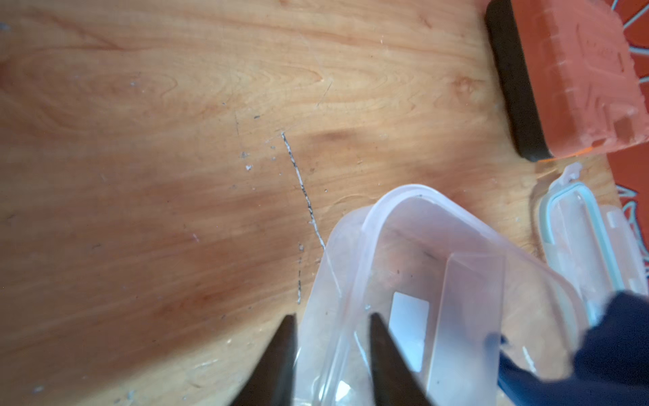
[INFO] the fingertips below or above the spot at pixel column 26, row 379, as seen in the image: above
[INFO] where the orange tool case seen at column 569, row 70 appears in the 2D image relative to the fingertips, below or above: above
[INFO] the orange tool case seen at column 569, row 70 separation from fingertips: 31.6 cm
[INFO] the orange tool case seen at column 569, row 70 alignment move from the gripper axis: right: 23.7 cm, then up: 9.1 cm
